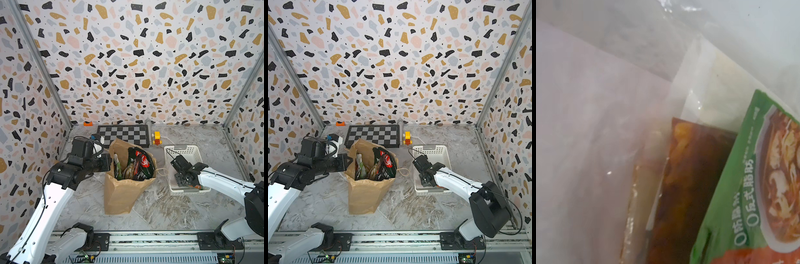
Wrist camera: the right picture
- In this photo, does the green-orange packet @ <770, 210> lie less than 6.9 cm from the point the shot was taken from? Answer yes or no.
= no
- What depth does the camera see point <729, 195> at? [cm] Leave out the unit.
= 8.7
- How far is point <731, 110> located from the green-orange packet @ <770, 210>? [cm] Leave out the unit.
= 5.1
